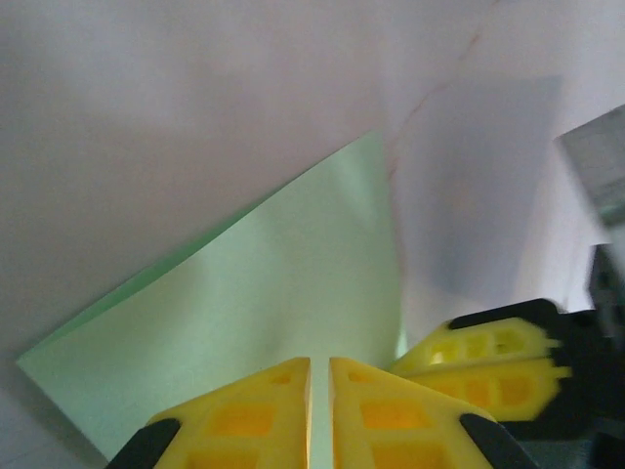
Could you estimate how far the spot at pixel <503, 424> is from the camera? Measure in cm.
10.7 cm
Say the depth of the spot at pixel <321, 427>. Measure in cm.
12.9 cm
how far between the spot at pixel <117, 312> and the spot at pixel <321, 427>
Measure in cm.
8.7 cm
